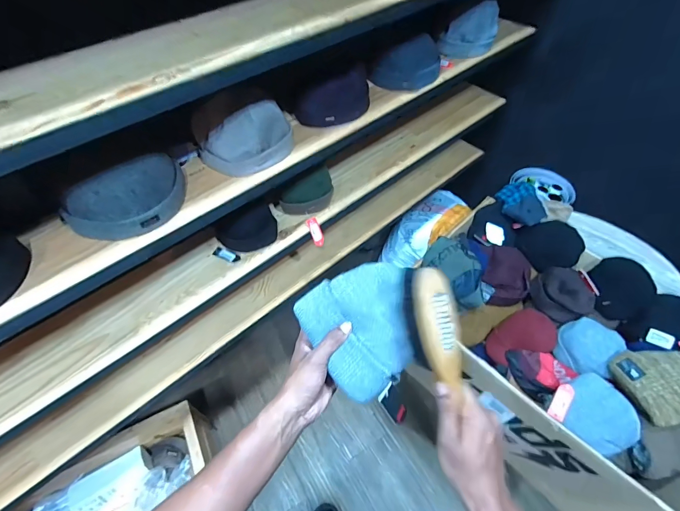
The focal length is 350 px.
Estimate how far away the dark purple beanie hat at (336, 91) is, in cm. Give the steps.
Edges: (294, 116), (368, 84)
Physical span ≈ 17.6 cm
Span in the image = √((368 - 294)² + (116 - 84)²) = 81 px
Distance = focal length · physical span / span in the image = 350 · 17.6 / 81 = 76.0 cm
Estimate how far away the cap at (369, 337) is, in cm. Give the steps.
Edges: (364, 263), (364, 402)
Physical span ≈ 18.4 cm
Span in the image = 402 - 263 = 139 px
Distance = focal length · physical span / span in the image = 350 · 18.4 / 139 = 46.3 cm
